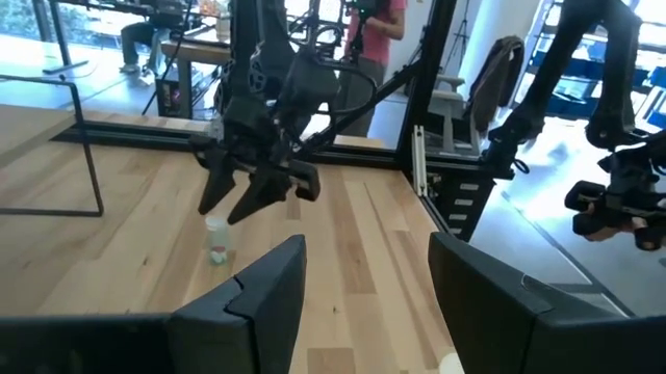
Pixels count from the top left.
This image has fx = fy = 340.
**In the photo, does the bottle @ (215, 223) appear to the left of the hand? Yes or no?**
Yes.

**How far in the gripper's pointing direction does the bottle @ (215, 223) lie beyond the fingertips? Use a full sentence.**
Measured along the approach axis, the fingertips are short of the bottle @ (215, 223) by 0.258 m.

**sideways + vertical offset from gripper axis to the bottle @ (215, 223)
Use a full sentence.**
The alignment correction needed for the bottle @ (215, 223) in gripper coordinates is 0.152 m to the left and 0.115 m down.

